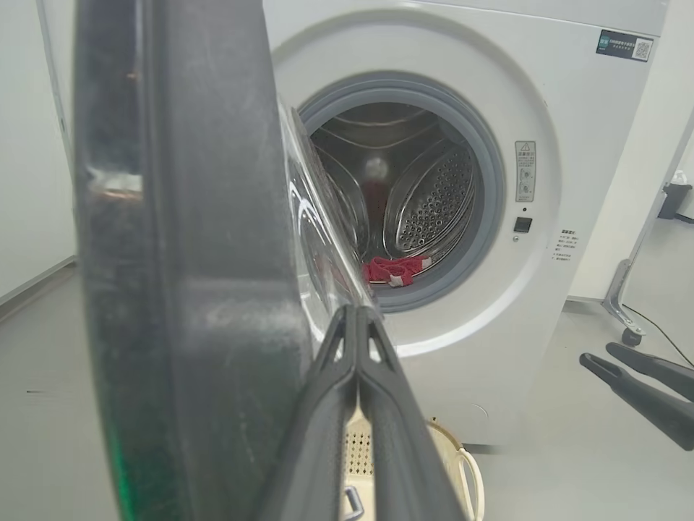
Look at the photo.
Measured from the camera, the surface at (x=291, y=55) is 39 cm away.
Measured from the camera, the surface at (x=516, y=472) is 62 cm away.
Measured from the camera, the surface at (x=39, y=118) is 88 cm away.
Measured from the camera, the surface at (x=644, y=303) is 132 cm away.
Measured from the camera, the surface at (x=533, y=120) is 41 cm away.
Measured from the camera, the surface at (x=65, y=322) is 90 cm away.
